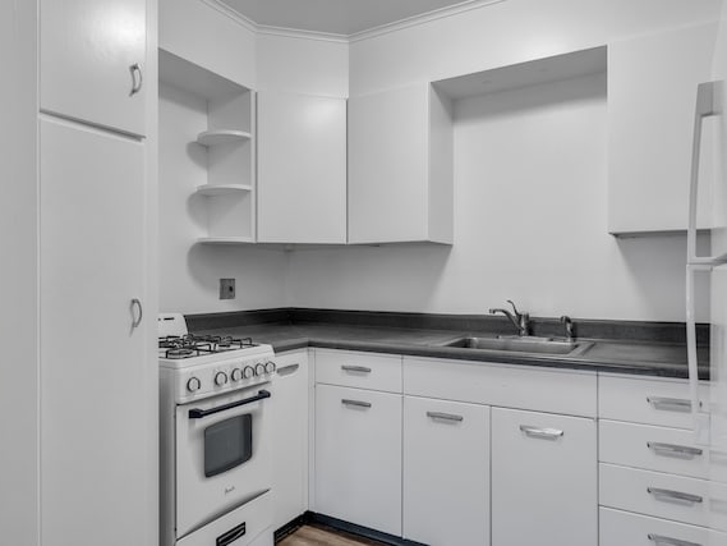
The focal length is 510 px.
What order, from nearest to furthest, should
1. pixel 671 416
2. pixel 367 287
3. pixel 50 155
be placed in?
pixel 50 155 → pixel 671 416 → pixel 367 287

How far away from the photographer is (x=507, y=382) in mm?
1998

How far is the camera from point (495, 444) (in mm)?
2022

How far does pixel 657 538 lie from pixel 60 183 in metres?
2.21

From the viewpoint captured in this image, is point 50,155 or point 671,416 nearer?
point 50,155

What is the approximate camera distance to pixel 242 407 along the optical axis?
2025 mm

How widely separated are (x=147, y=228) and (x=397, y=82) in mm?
1605

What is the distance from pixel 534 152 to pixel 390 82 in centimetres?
85

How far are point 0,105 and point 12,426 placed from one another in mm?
822

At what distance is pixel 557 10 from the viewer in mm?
2318

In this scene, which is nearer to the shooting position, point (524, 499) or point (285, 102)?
point (524, 499)

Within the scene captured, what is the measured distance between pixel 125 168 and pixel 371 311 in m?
1.73

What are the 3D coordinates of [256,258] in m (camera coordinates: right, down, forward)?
(-0.66, -0.09, 3.15)

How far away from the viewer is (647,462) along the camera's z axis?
1735 millimetres

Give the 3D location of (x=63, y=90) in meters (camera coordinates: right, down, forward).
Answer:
(-0.86, -0.52, 1.46)

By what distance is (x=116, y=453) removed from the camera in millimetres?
1629

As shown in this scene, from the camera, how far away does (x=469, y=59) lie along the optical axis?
2.51m

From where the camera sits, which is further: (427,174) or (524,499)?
(427,174)

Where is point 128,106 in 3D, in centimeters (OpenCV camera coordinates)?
(-76, -54, 167)

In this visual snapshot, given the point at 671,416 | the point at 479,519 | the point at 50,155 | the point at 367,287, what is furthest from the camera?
the point at 367,287

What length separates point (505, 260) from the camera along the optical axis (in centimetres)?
267

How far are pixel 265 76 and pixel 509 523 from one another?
248 centimetres

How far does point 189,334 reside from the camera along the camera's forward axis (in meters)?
2.49
